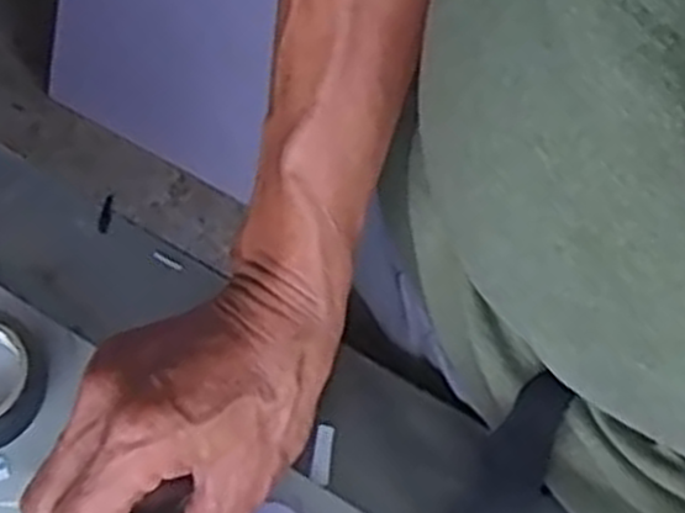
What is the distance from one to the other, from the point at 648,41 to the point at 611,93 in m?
0.015

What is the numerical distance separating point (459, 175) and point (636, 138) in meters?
0.065

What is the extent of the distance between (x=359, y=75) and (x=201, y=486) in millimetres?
160

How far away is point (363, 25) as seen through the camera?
357 mm

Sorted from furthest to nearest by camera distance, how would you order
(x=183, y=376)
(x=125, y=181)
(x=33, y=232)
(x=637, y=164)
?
(x=125, y=181), (x=33, y=232), (x=183, y=376), (x=637, y=164)

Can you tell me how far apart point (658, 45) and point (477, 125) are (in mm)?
61

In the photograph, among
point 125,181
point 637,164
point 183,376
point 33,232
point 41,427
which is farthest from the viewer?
point 125,181

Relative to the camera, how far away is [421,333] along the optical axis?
1.475ft

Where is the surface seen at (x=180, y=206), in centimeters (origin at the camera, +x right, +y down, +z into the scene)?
(-21.6, -6.8, 130.9)

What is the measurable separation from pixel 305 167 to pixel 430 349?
5.00 inches

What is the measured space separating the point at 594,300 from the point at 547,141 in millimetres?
45

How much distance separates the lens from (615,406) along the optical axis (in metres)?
0.296

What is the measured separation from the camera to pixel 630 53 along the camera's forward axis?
0.237 meters

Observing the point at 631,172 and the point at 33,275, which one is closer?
the point at 631,172

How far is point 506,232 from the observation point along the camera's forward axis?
0.955 ft

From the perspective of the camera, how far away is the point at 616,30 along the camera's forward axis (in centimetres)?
23.9

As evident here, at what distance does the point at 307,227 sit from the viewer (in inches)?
14.26

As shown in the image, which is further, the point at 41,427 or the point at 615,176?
the point at 41,427

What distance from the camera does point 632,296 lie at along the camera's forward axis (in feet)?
0.849

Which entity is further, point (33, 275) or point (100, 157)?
point (100, 157)

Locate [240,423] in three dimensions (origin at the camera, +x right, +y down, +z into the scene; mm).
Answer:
(-36, 59, 353)

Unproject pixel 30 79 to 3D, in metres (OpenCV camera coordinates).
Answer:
(-0.452, -0.257, 1.399)

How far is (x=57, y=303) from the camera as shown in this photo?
449 mm
